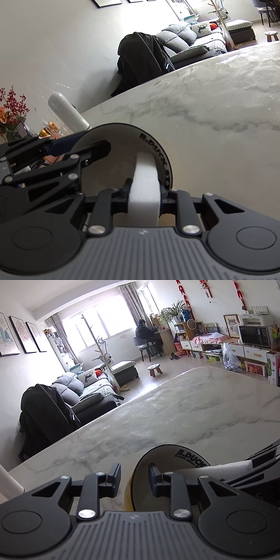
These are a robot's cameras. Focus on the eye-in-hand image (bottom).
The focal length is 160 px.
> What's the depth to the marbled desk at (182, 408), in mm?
About 391 millimeters.
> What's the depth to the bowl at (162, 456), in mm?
About 170 millimeters.
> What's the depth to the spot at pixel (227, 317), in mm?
About 1930 millimeters.
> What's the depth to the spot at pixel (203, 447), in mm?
About 268 millimeters.
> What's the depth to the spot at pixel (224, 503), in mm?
About 60 millimeters.
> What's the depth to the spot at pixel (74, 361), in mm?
About 4243 millimeters.
